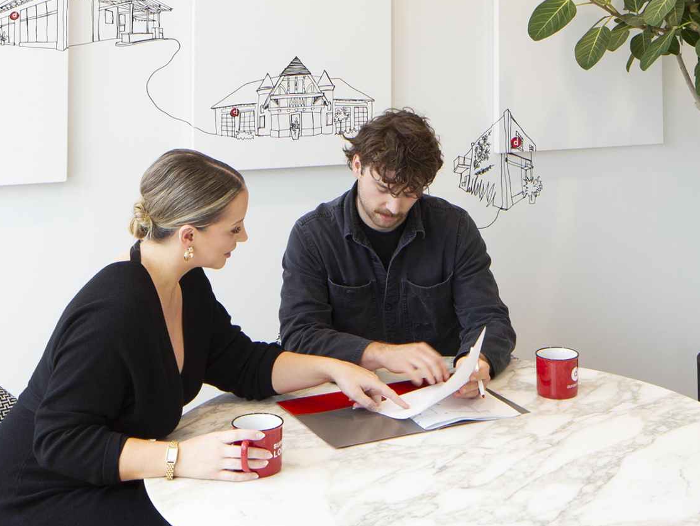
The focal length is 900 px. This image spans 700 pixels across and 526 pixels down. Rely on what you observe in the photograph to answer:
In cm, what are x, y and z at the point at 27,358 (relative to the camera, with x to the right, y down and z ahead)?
(-94, 28, 271)

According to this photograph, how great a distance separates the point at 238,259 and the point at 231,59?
2.02ft

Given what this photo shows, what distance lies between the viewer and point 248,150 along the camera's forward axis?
2822mm

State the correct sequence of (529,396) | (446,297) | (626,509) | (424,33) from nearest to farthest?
(626,509), (529,396), (446,297), (424,33)

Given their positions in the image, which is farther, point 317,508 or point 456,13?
point 456,13

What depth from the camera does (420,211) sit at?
2.42 meters

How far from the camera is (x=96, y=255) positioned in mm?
2740

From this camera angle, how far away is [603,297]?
3412 millimetres

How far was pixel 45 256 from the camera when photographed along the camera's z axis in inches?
106

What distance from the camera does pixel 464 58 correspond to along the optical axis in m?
3.08

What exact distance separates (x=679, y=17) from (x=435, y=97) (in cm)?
82

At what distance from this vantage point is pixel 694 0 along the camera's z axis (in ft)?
8.98

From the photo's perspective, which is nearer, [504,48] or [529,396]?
[529,396]

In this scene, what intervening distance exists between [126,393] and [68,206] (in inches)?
46.7

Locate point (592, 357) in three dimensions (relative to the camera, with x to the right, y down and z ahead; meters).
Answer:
(0.94, 0.36, 3.44)

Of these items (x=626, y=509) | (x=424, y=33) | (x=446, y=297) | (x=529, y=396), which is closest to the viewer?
(x=626, y=509)

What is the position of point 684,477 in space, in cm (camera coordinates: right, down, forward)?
(56, 36, 147)

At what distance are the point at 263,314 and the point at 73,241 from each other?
0.62 meters

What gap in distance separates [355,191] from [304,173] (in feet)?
1.90

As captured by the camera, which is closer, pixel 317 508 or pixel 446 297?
pixel 317 508

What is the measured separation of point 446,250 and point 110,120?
107 cm

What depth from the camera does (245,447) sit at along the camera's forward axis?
148 centimetres

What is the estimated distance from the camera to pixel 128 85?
269 cm
